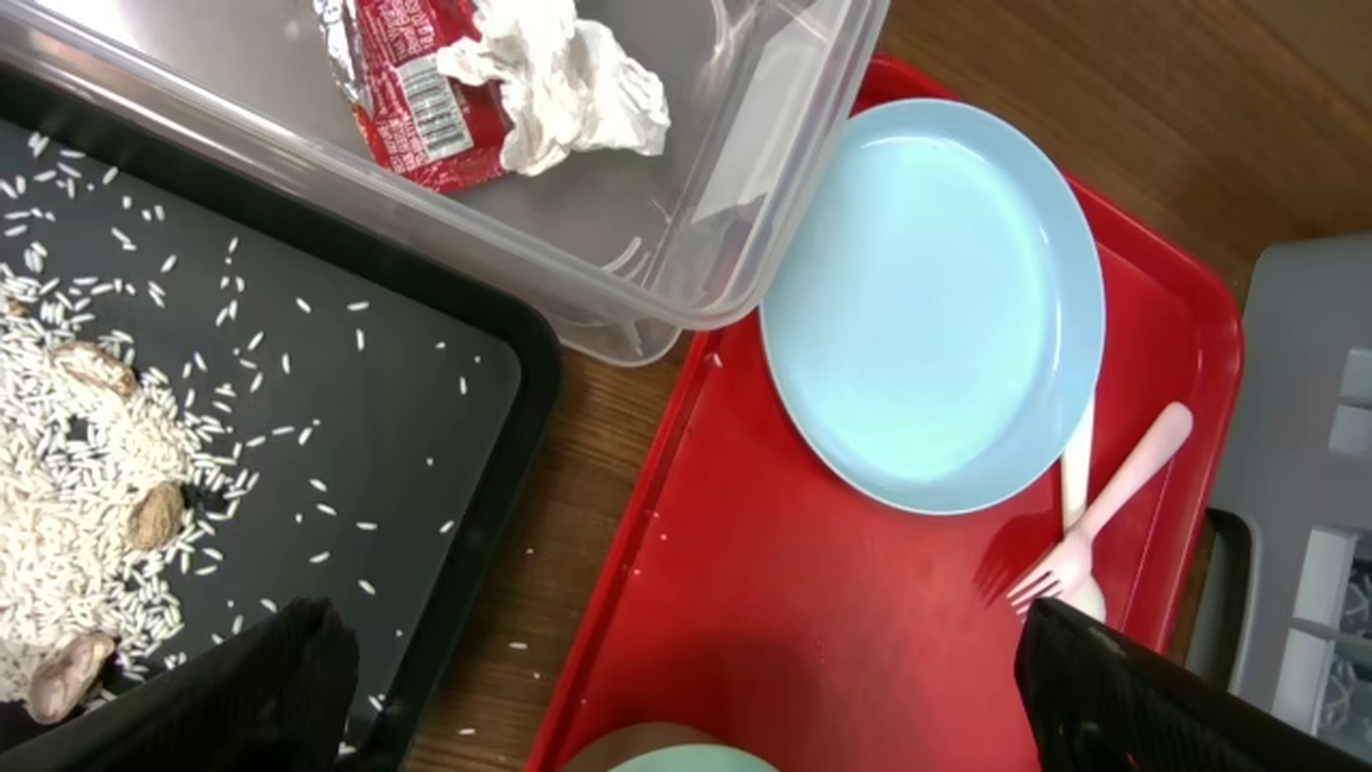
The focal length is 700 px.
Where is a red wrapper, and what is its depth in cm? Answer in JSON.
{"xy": [431, 127], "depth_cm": 24.4}
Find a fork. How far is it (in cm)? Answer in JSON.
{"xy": [1055, 577], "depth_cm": 32.8}
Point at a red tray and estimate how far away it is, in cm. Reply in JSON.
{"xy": [802, 625], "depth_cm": 30.7}
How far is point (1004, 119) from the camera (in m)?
0.348
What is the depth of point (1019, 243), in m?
0.343
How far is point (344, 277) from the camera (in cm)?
24.6
